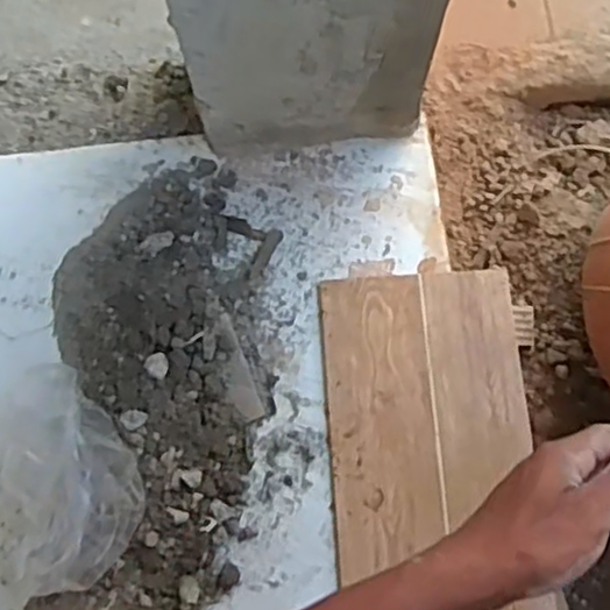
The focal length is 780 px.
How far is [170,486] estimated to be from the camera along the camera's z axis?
2.288 ft

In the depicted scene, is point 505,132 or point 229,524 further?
point 505,132

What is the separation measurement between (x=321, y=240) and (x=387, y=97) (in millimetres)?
154

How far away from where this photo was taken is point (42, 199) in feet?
2.593

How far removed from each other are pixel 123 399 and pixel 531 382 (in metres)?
0.471

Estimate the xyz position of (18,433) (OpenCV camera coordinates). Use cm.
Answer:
(-24.7, 11.0, 68.0)

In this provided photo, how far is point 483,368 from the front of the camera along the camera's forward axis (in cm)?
73.7

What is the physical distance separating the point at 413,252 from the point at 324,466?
22.6 cm

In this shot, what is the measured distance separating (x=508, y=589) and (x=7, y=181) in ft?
2.058

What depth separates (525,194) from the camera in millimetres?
942

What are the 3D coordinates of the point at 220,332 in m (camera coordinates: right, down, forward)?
(-0.080, 0.025, 0.746)

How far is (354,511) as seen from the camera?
0.707 metres

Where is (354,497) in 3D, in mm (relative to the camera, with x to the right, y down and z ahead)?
(45, 174, 711)

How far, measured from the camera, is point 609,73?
3.128ft

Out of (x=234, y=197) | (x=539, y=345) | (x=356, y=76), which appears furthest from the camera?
(x=539, y=345)

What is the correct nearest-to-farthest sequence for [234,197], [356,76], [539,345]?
[356,76]
[234,197]
[539,345]

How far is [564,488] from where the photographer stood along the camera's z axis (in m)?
0.435

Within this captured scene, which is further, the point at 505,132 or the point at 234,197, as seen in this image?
the point at 505,132

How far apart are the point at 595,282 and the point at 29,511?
1.966ft

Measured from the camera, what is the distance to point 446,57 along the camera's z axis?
959 millimetres

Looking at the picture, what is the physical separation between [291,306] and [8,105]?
39.9 centimetres

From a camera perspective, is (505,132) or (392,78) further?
(505,132)

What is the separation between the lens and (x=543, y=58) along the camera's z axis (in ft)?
3.162
